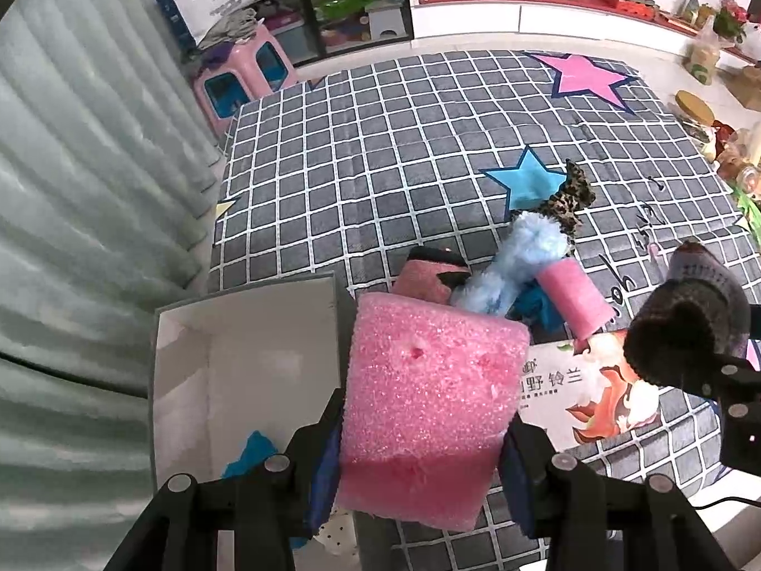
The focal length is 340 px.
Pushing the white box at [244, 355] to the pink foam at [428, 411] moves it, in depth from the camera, closer
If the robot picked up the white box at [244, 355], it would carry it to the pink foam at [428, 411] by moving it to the right in the frame.
